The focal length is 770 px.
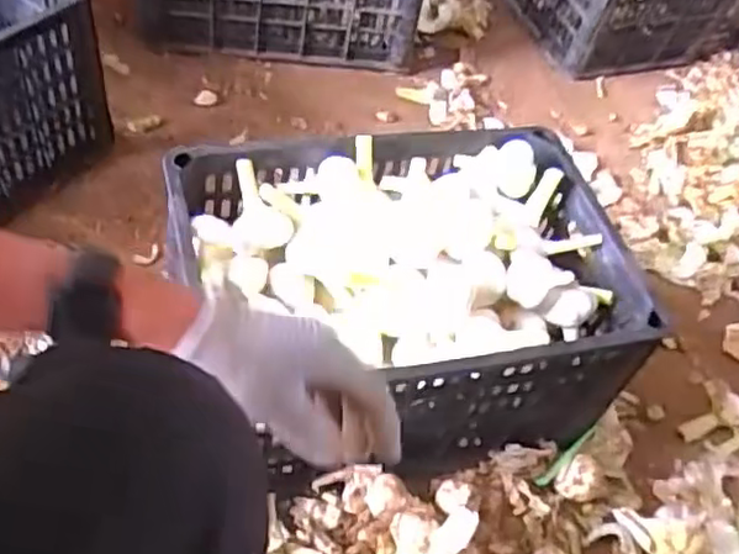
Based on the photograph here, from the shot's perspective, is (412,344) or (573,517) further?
(573,517)

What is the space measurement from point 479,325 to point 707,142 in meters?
0.725

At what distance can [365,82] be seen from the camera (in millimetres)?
1322

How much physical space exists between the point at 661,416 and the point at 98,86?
83.3cm

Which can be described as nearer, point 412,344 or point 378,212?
point 412,344

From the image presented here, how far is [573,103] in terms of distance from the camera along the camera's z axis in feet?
4.633

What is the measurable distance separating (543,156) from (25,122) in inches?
24.92

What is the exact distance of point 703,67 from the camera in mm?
1538

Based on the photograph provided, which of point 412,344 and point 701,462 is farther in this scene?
point 701,462

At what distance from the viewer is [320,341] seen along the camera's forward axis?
1.505 ft

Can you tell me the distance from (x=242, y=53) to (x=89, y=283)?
0.981m

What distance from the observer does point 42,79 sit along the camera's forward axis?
37.43 inches

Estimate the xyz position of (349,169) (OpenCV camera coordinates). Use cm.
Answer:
(-2.5, -11.2, 84.8)

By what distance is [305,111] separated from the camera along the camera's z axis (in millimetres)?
1250

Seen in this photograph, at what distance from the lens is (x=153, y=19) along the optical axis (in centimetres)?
131.9

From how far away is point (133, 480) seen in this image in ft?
0.913

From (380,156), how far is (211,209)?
0.661ft

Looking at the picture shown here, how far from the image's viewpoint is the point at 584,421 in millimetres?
874

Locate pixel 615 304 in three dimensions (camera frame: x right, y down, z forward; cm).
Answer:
(25.0, 3.2, 82.4)

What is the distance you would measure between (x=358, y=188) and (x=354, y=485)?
320 millimetres

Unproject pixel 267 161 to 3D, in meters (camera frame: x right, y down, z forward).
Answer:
(-0.114, -0.122, 0.846)
